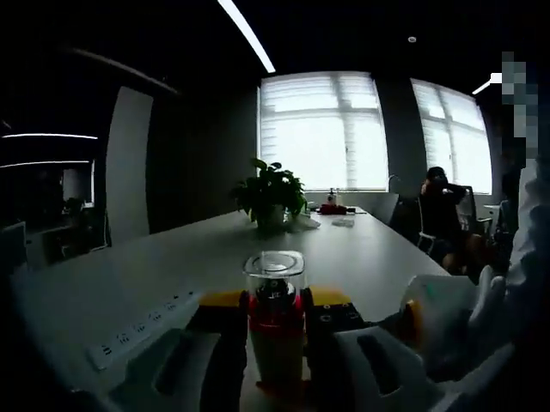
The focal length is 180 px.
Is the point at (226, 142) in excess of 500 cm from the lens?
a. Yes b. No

b

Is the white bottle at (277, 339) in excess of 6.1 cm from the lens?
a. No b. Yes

b

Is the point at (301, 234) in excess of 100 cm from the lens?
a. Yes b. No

b

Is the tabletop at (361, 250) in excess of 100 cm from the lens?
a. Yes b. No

b

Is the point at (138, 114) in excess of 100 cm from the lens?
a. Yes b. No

a

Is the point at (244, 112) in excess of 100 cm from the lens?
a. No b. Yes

b

